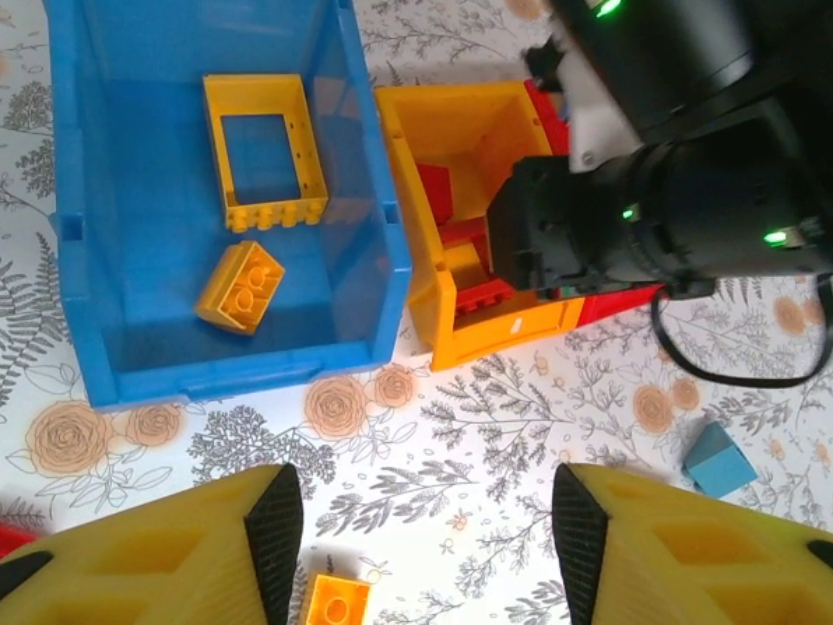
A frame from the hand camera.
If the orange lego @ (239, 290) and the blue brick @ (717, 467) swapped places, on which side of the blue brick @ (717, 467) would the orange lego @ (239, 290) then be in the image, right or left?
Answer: Right
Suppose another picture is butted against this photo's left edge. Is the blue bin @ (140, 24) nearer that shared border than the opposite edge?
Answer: Yes
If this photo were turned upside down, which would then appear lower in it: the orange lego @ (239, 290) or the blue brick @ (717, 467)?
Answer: The orange lego
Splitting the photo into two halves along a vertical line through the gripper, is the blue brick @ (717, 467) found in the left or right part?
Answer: Right
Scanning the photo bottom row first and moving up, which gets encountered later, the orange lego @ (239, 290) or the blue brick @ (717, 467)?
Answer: The orange lego
